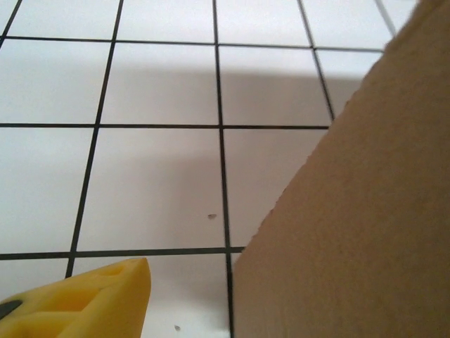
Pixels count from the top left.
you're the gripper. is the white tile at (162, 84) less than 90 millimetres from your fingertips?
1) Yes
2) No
2) No
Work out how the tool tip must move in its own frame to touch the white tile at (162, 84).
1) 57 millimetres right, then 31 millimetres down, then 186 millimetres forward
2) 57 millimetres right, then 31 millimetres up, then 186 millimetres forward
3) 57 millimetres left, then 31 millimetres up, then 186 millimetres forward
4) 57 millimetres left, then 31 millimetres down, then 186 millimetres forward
3) 57 millimetres left, then 31 millimetres up, then 186 millimetres forward
